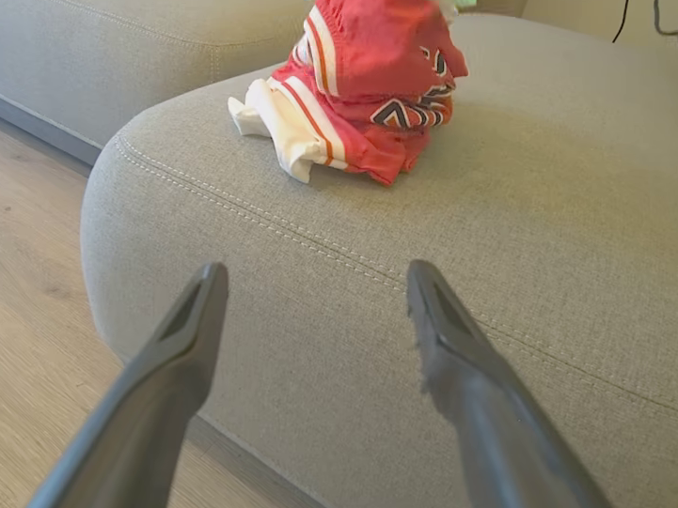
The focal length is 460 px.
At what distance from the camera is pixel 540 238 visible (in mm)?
308

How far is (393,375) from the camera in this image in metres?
0.299

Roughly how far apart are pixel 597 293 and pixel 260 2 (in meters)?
0.711

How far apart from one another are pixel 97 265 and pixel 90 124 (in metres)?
0.437

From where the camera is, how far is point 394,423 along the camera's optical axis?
0.311 m

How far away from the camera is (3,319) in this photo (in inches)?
23.30

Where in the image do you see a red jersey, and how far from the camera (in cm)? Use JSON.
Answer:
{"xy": [371, 74], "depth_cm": 29.5}

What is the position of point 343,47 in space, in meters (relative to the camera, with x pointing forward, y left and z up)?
(0.296, -0.002, 0.138)

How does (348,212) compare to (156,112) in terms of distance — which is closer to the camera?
(348,212)

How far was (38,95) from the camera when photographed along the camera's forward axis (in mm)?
770

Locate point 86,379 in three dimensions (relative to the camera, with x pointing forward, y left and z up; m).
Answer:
(0.549, 0.304, -0.151)

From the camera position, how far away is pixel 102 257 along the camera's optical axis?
400 millimetres

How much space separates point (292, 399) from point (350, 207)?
0.499ft

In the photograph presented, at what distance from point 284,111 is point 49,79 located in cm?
63.8

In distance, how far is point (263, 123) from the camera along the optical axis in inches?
13.91

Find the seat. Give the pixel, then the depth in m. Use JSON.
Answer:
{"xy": [530, 225], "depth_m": 0.317}

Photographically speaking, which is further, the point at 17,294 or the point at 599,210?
the point at 17,294

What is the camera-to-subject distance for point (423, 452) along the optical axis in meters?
0.307

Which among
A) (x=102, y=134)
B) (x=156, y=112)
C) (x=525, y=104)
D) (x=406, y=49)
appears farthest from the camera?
(x=102, y=134)
